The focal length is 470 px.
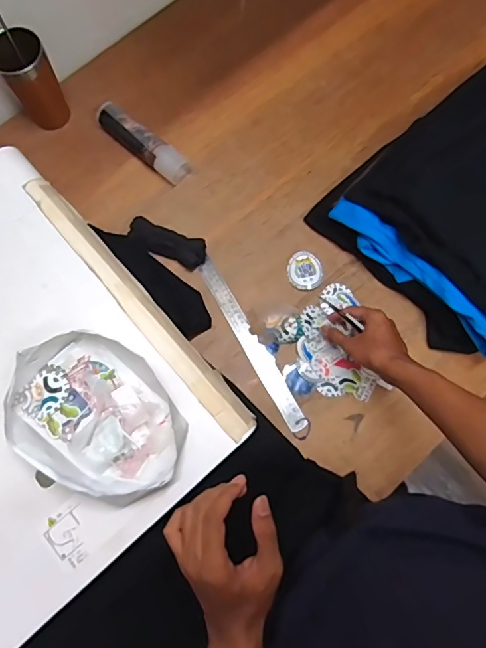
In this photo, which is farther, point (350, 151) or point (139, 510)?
point (350, 151)

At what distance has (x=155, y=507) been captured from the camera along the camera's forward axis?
52.0 cm

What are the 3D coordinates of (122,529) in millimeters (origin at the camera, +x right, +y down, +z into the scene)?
(-133, 227, 517)

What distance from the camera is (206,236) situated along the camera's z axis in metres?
0.765

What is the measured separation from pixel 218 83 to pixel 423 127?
38.0 cm

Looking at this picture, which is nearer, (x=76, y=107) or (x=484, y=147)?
(x=484, y=147)

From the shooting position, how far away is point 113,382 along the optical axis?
0.551 metres

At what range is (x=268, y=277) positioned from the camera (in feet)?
2.516

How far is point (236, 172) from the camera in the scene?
813mm

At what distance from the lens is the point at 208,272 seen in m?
0.767

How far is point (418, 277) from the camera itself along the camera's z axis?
2.308 ft

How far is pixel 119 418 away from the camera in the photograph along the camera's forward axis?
1.768ft

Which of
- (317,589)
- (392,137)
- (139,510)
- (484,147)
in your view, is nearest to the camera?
(317,589)

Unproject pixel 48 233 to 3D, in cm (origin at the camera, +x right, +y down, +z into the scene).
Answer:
(-24.9, -11.6, 59.7)

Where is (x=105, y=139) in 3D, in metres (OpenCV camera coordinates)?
(-0.244, -0.328, 0.828)

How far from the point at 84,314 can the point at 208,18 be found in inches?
27.29

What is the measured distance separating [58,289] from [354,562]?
0.453m

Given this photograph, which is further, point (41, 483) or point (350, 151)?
point (350, 151)

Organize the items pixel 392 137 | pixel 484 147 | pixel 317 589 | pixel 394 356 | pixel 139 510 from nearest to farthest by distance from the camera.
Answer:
1. pixel 317 589
2. pixel 139 510
3. pixel 394 356
4. pixel 484 147
5. pixel 392 137

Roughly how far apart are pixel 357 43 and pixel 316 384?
643 millimetres

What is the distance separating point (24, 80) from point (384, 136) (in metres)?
0.595

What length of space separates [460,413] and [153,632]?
1.912 feet

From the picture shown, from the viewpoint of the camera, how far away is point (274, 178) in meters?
0.806
